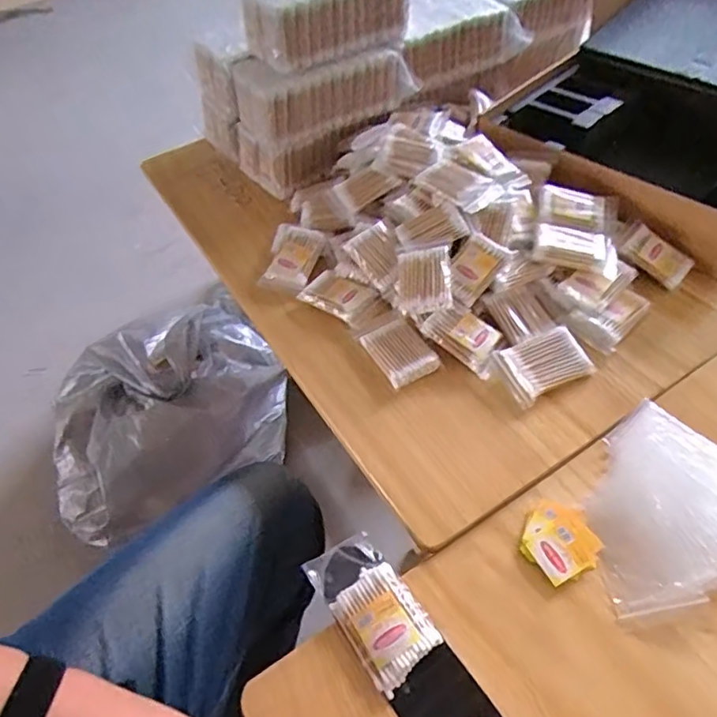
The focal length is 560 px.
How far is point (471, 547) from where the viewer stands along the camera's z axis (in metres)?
0.478

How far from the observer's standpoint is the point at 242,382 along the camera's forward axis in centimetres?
103.9

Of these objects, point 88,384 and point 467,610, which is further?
point 88,384

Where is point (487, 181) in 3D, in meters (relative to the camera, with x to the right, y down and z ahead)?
(0.154, -0.211, 0.663)

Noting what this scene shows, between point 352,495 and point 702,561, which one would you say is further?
point 352,495

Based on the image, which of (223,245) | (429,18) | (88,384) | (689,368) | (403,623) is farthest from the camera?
(88,384)

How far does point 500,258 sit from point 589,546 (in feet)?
0.995

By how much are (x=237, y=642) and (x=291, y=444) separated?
26.77 inches

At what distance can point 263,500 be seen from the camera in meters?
0.591

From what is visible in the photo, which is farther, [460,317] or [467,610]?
[460,317]

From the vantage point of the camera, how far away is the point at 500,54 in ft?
2.888

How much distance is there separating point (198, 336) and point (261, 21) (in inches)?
22.32

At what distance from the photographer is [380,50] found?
2.606ft

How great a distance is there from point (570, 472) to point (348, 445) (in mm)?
207

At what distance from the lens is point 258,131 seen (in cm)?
78.3

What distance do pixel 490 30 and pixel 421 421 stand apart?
0.635 meters

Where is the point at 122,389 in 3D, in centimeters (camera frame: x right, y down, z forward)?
(-44.0, 5.8, 103.6)

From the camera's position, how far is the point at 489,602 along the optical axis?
0.453m

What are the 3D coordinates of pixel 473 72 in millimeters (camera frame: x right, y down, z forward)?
(183, -456, 887)

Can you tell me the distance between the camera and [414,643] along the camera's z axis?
0.422 m

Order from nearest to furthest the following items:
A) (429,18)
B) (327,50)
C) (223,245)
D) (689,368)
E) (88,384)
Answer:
(689,368) < (327,50) < (429,18) < (223,245) < (88,384)

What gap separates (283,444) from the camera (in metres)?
1.154

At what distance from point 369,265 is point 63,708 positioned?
0.515 m
